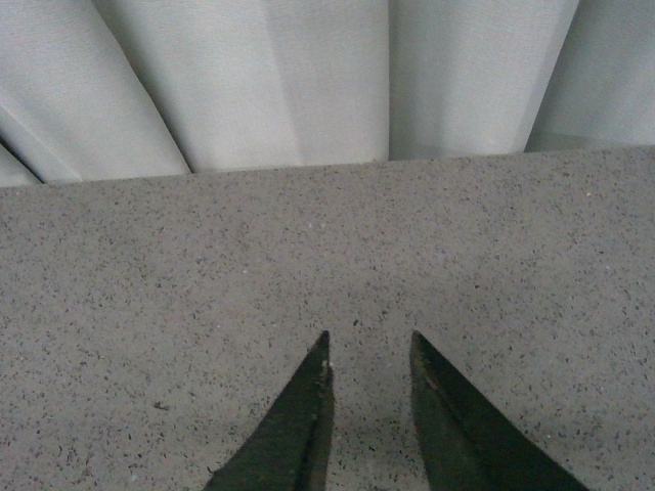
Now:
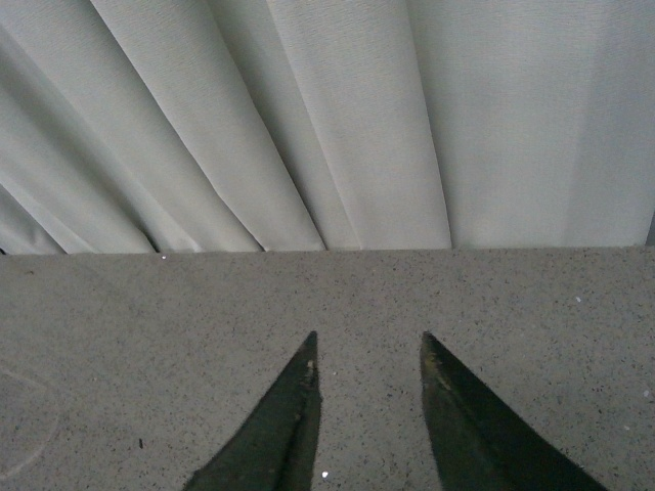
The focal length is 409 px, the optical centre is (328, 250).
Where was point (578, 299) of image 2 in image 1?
[307, 223]
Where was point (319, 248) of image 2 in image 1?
[24, 182]
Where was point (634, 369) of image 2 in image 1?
[346, 297]
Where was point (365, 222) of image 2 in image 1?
[59, 143]
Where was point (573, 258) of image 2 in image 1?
[310, 177]
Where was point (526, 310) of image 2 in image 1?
[251, 241]
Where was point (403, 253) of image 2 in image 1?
[127, 183]
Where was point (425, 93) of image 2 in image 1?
out of view
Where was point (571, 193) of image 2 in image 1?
[284, 96]
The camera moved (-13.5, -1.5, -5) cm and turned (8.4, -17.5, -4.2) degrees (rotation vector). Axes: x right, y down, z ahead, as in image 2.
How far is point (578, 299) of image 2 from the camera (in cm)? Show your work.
Same point in image 1: (307, 223)
Lens distortion: small
With the camera's turn undone = (307, 223) rotated by (-8.4, 17.5, 4.2) degrees = (434, 287)
Parallax in x = 434 - 578 = -144 px
Pixels from centre = 434 - 328 = 106 px
Depth = (focal length × move right - pixels from centre × move ahead) / parallax = (409 × (-13.5) - 106 × (-5)) / (-144) = (-5521.5 - (-530)) / (-144) = -4991.5 / (-144) = 34.7 cm
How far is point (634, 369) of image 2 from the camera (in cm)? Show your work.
Same point in image 1: (346, 297)
Lens distortion: small
With the camera's turn undone = (346, 297) rotated by (-8.4, 17.5, 4.2) degrees = (473, 371)
Parallax in x = 473 - 634 = -161 px
Pixels from centre = 473 - 328 = 145 px
Depth = (focal length × move right - pixels from centre × move ahead) / parallax = (409 × (-13.5) - 145 × (-5)) / (-161) = (-5521.5 - (-725)) / (-161) = -4796.5 / (-161) = 29.8 cm
